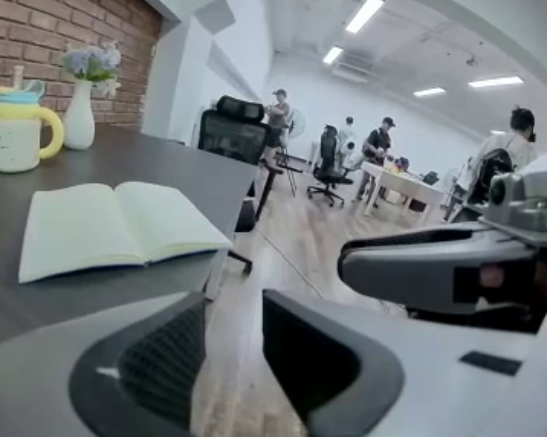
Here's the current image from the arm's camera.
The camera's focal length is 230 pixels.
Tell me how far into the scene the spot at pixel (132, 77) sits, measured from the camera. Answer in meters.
roughly 0.980 meters
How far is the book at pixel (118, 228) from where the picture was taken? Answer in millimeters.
roughly 277 millimeters
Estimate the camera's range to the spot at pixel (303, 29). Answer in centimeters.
roughly 399.8 centimeters
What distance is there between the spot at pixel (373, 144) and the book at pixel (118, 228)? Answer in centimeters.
roughly 478.5 centimeters
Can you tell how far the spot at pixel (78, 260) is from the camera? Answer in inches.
roughly 8.0 inches
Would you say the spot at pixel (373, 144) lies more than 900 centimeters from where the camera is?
no
